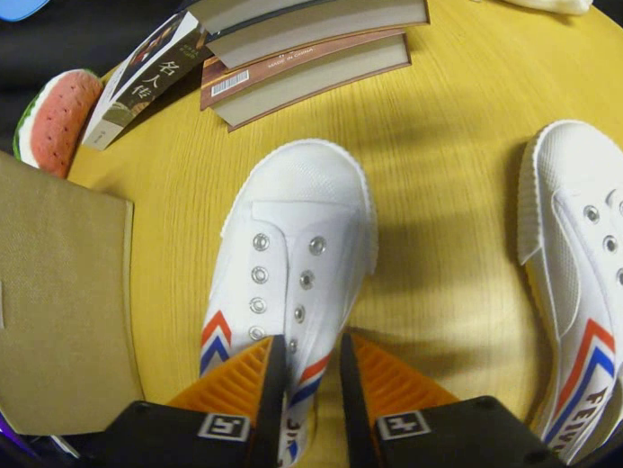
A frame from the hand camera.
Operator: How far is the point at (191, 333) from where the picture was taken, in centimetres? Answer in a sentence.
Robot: The estimated depth of the point at (191, 333) from the camera is 21.1 centimetres.
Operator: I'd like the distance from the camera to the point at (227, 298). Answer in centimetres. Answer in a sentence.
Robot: The range from the camera to the point at (227, 298) is 15.1 centimetres.
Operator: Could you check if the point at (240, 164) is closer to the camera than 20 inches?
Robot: Yes.
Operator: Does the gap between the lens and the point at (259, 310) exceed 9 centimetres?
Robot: Yes.
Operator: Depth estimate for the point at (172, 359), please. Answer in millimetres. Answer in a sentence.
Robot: The z-distance from the camera to the point at (172, 359) is 213 millimetres.
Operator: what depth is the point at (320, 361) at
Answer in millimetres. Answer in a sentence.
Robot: The point at (320, 361) appears at a camera distance of 132 millimetres.
